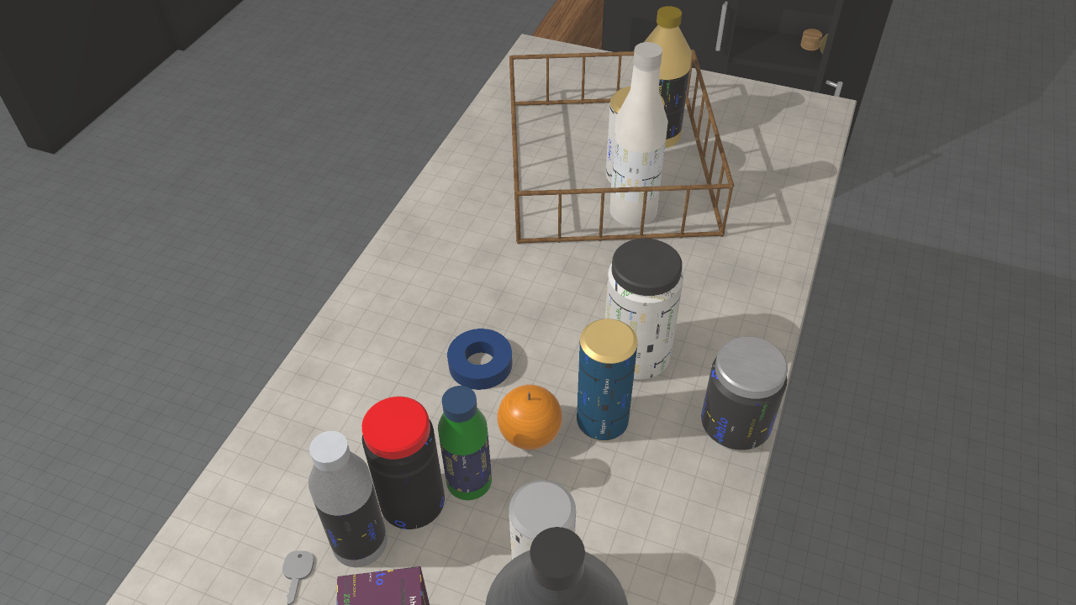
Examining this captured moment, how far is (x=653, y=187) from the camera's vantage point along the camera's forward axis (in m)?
1.04

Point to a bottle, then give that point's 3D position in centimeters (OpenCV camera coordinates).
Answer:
(464, 444), at (-6.5, 12.6, 78.8)

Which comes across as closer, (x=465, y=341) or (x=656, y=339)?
(x=656, y=339)

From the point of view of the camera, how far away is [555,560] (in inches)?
19.00

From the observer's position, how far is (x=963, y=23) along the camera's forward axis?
287.0 centimetres

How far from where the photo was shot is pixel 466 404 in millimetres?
770

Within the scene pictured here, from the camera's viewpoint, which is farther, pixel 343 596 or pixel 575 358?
pixel 575 358

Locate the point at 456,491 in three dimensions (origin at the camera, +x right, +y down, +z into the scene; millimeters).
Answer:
(-77, 179, 849)

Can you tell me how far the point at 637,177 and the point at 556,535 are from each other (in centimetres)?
63.7

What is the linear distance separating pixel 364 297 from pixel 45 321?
1370 mm

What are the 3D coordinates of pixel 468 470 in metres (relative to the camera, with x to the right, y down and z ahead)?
(-0.064, 0.154, 0.819)

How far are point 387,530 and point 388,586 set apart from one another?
0.12m

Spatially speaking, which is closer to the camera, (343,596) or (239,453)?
(343,596)

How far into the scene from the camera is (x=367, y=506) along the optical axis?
75.6cm

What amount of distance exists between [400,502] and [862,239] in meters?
1.72

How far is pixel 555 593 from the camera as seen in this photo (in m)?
0.49

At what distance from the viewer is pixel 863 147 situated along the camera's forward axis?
2.45 meters

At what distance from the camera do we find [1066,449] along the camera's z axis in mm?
1792
